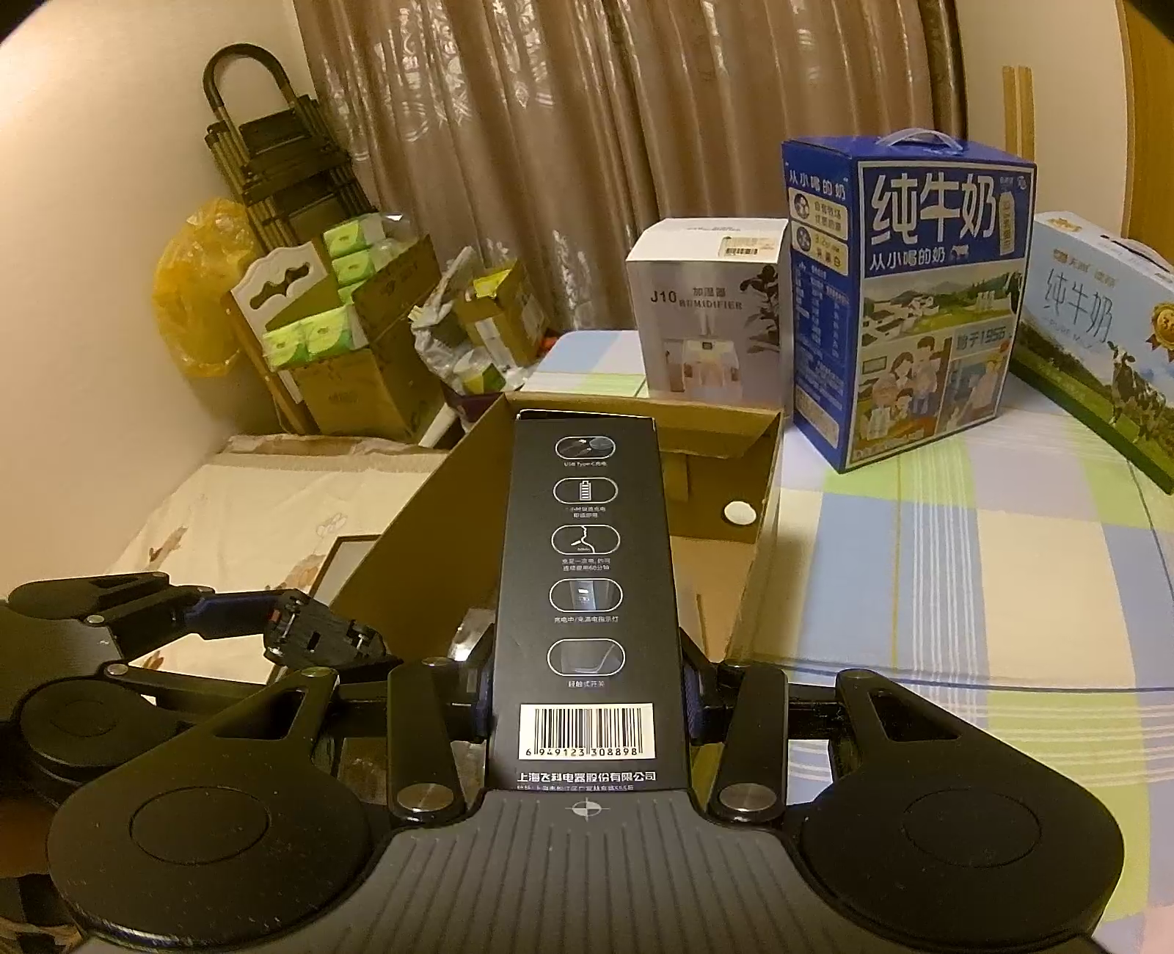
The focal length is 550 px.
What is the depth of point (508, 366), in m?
1.15
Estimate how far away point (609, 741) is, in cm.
9.4
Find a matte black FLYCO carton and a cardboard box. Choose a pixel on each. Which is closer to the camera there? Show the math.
Matte black FLYCO carton: at (588, 704), depth ≈ 9.9 cm
Cardboard box: at (910, 240), depth ≈ 31.7 cm
Depths: 9.9 < 31.7
Closer: matte black FLYCO carton
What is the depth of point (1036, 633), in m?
0.30
